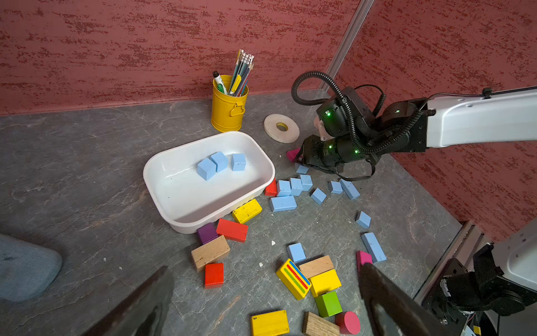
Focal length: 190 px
Could you tell me the width of the wooden block at (x=211, y=252)?
Answer: I'd say 33mm.
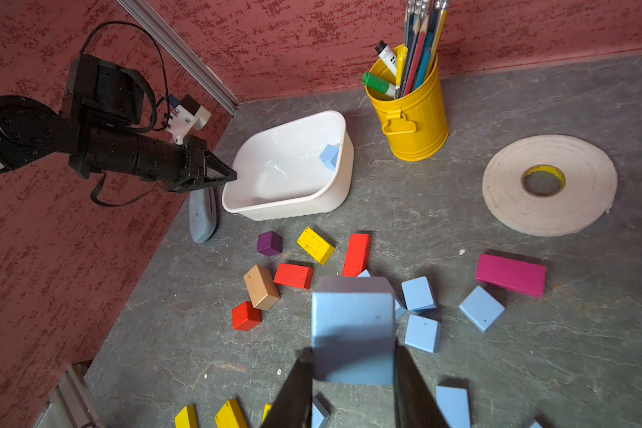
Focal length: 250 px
Could you tell me the width of the pink block at (x=517, y=276)?
Answer: I'd say 30mm.
